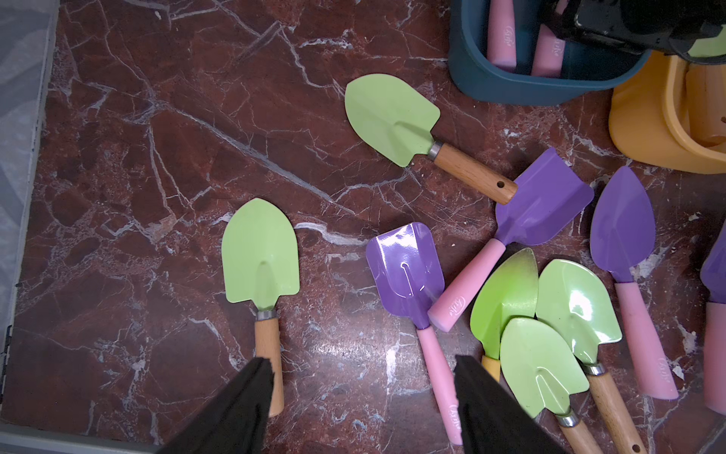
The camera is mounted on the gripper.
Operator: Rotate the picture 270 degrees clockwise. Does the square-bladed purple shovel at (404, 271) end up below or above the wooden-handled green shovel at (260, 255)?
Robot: above
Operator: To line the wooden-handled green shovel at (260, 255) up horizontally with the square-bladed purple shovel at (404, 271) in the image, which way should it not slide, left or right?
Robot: left
